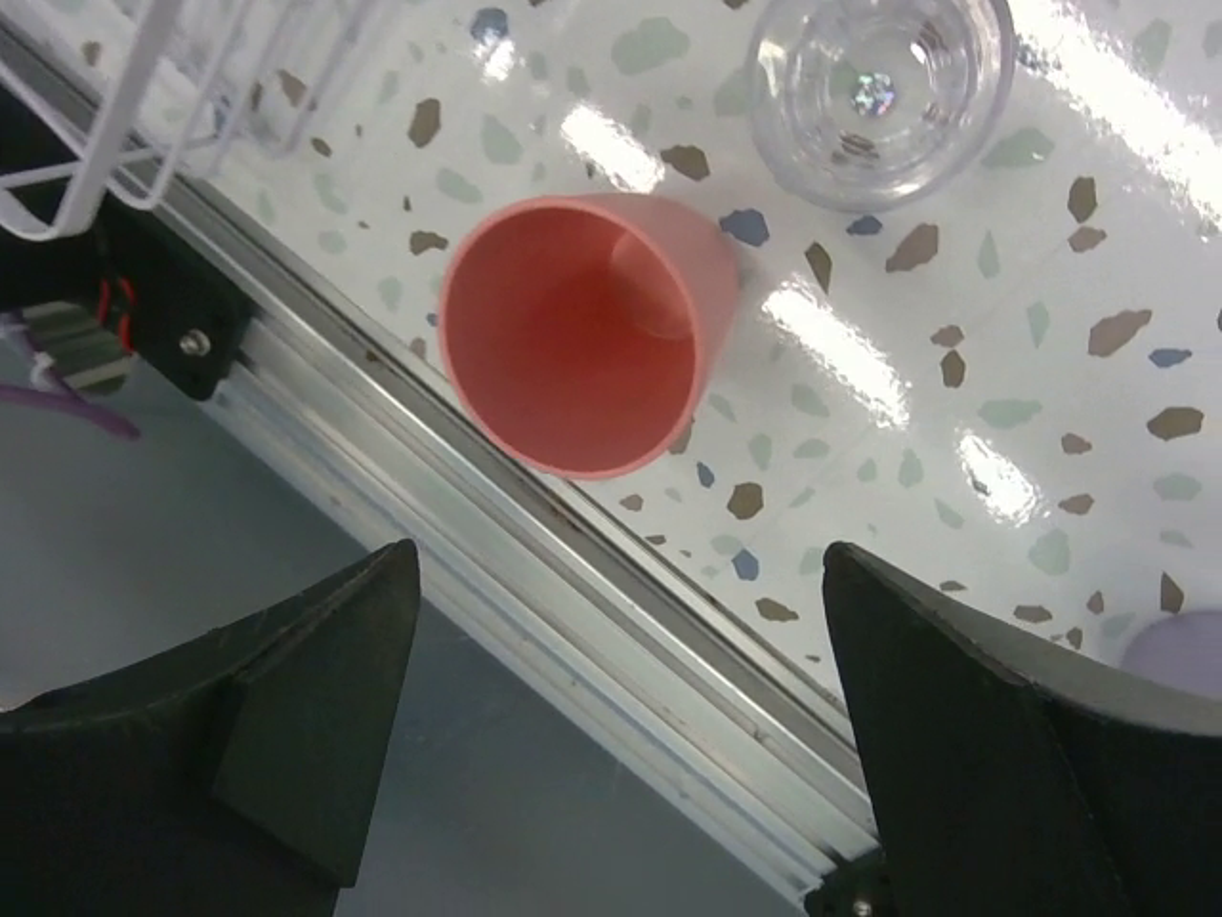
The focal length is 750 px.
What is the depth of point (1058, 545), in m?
0.287
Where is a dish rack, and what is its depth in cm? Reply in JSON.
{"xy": [146, 65], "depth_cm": 20.5}
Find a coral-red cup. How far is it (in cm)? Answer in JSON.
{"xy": [587, 306], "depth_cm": 28.0}
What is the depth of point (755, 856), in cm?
40.5
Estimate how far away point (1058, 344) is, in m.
0.259
